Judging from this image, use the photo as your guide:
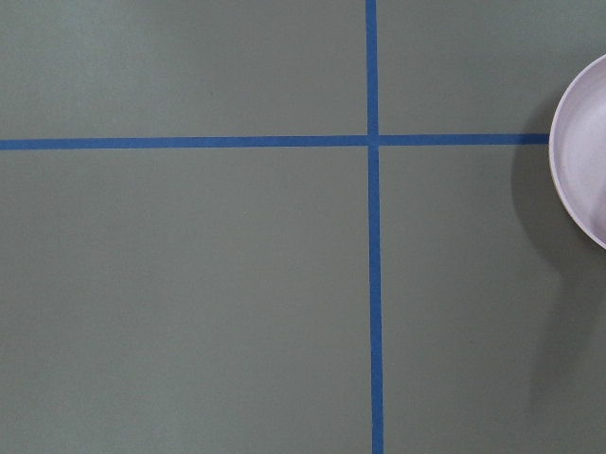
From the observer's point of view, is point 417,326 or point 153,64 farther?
point 153,64

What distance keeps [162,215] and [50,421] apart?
0.704 feet

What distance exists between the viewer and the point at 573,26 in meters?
0.409

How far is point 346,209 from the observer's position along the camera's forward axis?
0.406 metres

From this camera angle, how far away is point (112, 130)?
0.421 m

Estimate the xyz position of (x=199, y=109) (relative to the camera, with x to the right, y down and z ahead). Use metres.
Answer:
(-0.099, -0.114, 0.418)

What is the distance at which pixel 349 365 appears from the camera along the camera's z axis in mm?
395

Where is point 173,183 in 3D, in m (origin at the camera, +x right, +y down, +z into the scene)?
(-0.122, -0.042, 0.414)

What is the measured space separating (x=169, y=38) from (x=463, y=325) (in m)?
0.386

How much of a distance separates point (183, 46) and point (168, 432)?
36.1 centimetres

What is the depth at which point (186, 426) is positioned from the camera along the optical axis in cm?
39.6

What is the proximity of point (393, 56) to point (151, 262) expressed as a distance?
29.8cm

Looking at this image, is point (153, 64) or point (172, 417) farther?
point (153, 64)

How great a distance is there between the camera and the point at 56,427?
0.401 metres

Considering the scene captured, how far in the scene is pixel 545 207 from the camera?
0.398 metres

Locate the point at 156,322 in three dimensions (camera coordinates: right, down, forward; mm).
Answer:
(-135, 86, 405)

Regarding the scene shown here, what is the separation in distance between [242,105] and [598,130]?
327mm

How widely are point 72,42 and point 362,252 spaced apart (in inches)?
13.67

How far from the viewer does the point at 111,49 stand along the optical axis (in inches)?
16.78

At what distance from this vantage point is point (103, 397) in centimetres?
40.1
